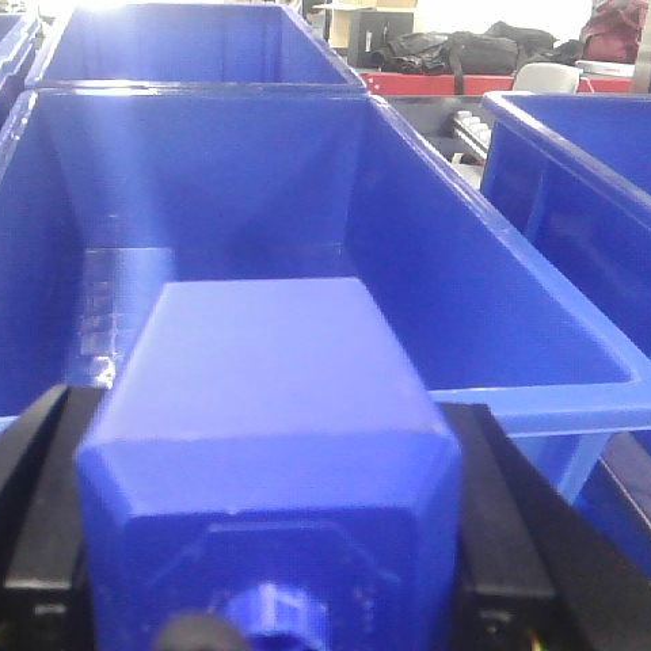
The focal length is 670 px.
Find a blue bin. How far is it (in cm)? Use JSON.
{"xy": [200, 46], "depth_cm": 108.4}
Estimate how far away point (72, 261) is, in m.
0.690
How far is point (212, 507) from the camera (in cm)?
6.5
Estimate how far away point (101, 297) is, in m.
0.652
